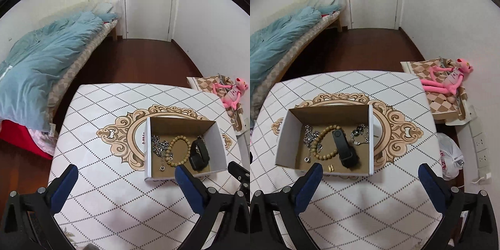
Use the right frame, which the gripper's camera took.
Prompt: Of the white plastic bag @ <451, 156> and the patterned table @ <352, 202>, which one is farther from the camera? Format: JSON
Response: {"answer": "white plastic bag"}

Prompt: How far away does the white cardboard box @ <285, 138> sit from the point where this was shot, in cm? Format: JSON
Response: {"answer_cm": 19.0}

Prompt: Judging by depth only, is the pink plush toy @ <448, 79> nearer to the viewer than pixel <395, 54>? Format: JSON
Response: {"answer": true}

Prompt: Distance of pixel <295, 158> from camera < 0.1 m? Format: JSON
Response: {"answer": false}

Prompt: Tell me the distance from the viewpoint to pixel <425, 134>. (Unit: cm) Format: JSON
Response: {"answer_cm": 26.6}

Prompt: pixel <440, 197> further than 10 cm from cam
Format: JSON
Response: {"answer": false}

